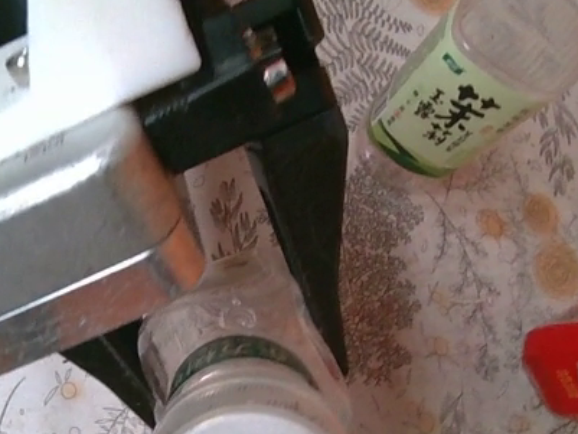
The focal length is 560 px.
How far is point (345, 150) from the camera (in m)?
0.130
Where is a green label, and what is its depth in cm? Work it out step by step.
Position in the image: (447, 111)
Edge pixels: (402, 69), (486, 146)
Size in the image = √((486 − 402)² + (146 − 69)²) = 114 px
Real size ≈ 5.7 cm
Distance = focal length × real size / size in the image = 560 × 5.7 / 114 = 28.0 cm
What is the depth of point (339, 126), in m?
0.126
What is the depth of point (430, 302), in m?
0.345
